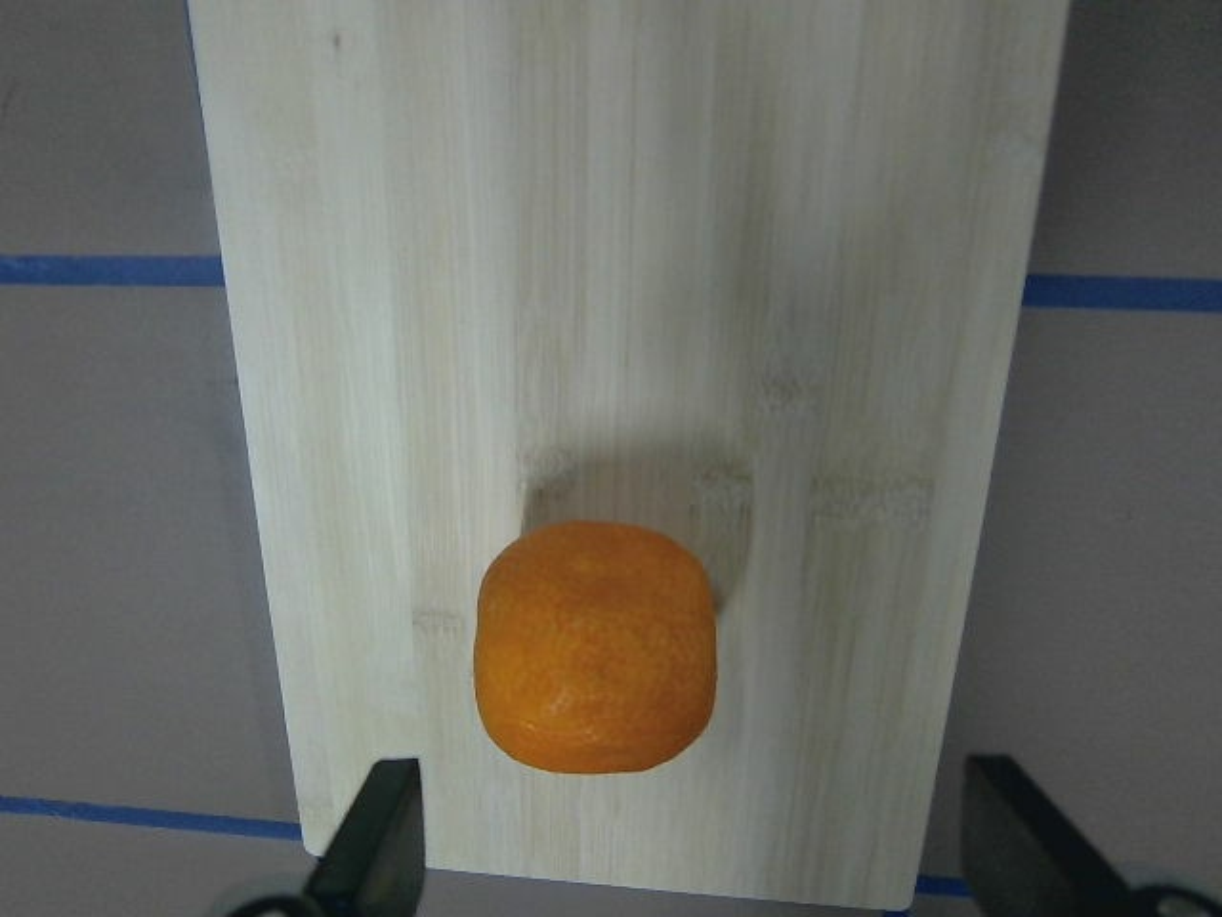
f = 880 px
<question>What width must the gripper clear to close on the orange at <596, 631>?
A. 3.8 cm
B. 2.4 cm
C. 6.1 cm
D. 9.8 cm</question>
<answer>C</answer>
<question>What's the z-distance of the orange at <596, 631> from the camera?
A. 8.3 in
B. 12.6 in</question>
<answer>A</answer>
